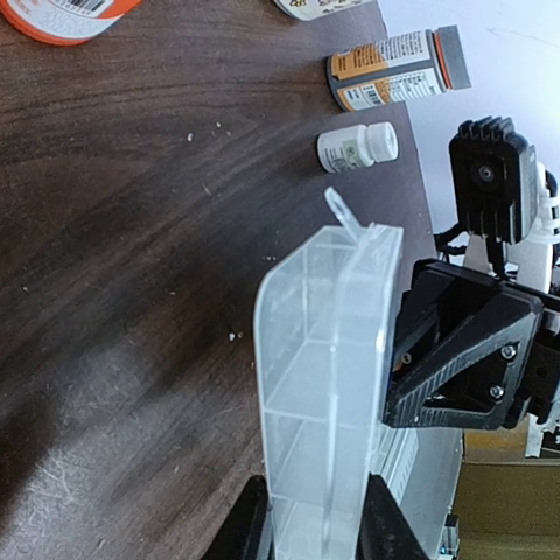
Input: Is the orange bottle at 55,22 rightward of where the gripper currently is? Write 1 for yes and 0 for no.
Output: 0
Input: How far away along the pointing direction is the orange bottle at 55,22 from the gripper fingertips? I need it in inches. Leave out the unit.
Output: 1.7
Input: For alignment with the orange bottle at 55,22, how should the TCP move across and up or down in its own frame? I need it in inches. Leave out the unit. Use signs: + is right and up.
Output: -3.1, 5.0
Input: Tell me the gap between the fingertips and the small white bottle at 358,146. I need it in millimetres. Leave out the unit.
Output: 211
